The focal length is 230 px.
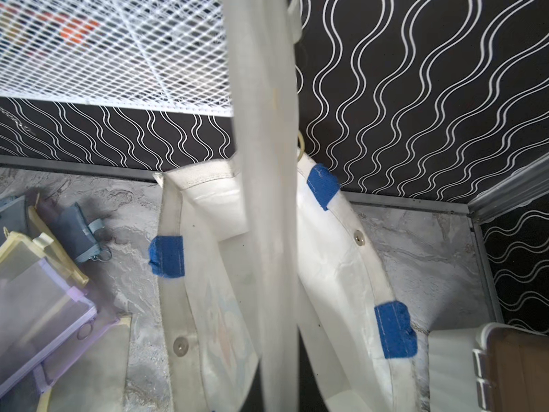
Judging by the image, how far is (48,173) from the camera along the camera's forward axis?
524 millimetres

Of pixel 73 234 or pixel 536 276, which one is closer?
pixel 536 276

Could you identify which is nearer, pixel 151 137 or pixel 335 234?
pixel 335 234

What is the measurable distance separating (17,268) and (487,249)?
0.905 meters

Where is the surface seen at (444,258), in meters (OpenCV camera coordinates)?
(0.320, 0.091, 0.417)

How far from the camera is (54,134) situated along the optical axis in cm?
48.2

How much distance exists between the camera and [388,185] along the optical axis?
0.456 m

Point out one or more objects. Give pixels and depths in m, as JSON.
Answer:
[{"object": "canvas bag", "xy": [336, 256], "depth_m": 0.279}]

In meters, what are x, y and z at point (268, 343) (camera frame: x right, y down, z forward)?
(-0.002, 0.043, 0.079)

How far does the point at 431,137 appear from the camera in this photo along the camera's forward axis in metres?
0.339

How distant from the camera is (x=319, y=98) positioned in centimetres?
31.8

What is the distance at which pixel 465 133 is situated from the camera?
0.321m

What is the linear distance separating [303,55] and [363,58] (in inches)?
2.75

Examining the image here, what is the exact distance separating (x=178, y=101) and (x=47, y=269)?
1.520ft

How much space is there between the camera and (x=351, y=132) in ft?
1.183

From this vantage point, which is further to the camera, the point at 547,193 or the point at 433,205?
the point at 433,205

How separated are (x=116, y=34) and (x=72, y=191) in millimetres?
497

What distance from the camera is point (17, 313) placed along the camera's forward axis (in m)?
0.414
